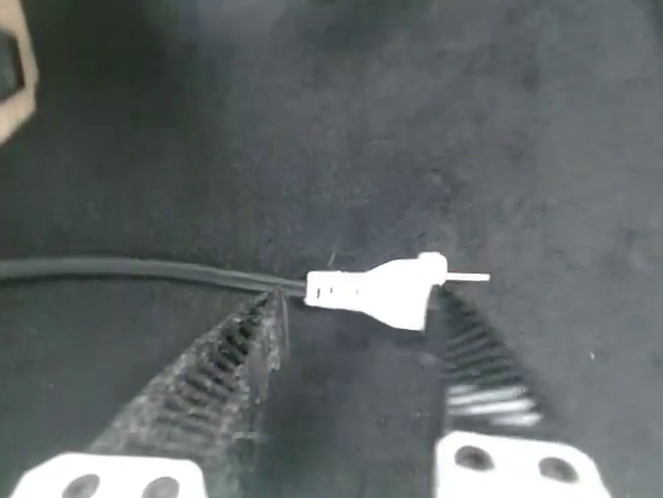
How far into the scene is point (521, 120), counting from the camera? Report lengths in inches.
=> 5.8 in, roughly.
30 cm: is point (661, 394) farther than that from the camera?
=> No
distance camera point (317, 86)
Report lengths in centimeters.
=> 13.3 cm or so.
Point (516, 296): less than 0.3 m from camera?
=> Yes
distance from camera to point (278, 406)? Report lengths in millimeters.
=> 144 mm or so.
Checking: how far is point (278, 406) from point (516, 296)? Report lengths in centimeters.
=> 8.2 cm
